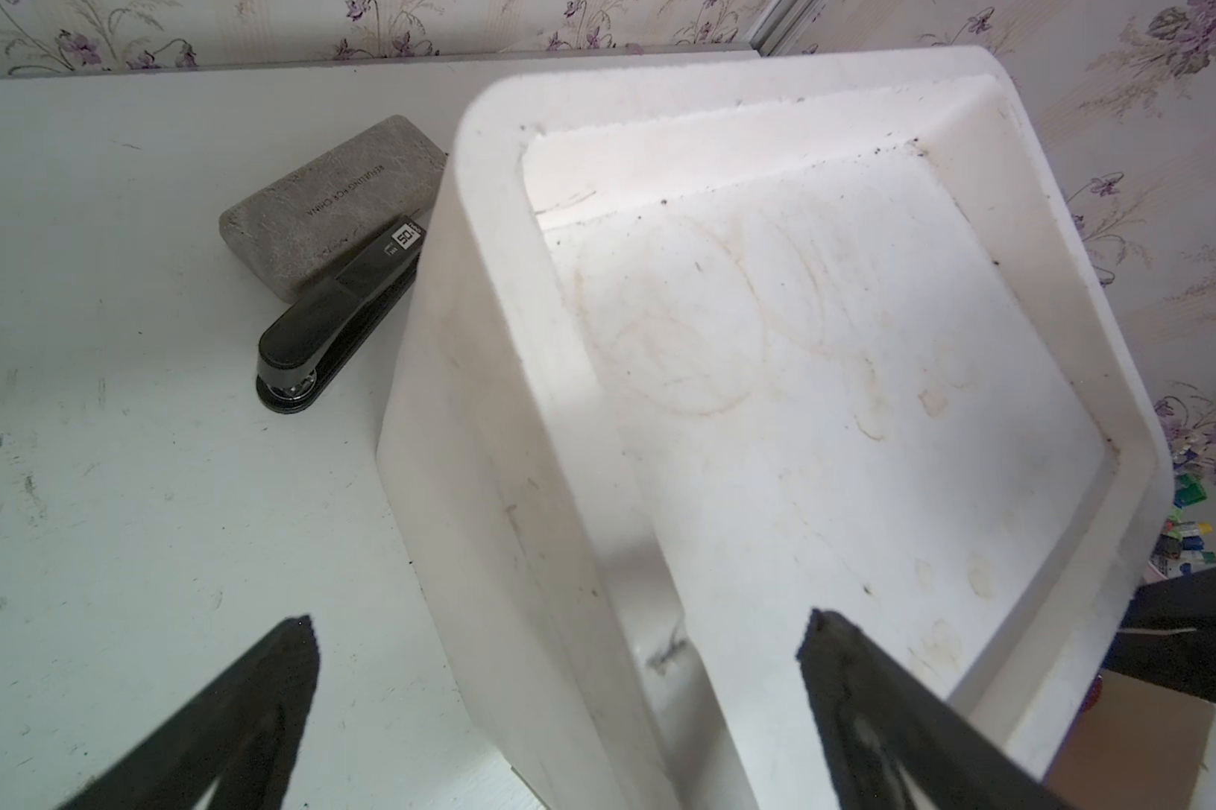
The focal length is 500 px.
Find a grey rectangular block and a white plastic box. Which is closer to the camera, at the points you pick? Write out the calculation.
Grey rectangular block: pixel (306, 221), depth ≈ 33.7 cm
White plastic box: pixel (769, 379), depth ≈ 15.6 cm
Depths: 15.6 < 33.7
Closer: white plastic box
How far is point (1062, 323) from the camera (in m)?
0.23
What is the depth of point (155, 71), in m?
0.39
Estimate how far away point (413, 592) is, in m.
0.32
